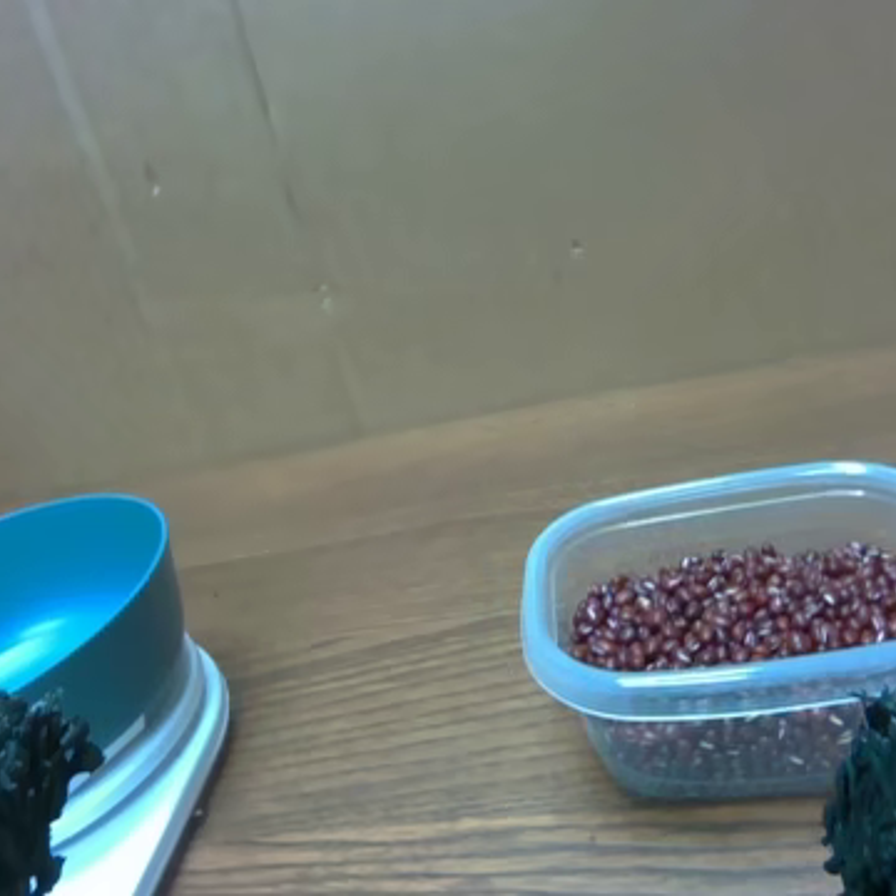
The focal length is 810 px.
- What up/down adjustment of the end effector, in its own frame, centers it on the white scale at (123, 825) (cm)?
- Down: 19.0 cm.
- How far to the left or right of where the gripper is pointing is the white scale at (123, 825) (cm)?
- Left: 13.1 cm.
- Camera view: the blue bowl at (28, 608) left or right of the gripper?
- Left.
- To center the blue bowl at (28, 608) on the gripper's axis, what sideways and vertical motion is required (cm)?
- Left: 21.8 cm; down: 17.0 cm.
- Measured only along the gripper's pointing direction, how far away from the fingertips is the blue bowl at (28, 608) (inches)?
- 10.1 in.
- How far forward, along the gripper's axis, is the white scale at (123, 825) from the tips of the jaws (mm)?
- 147 mm.
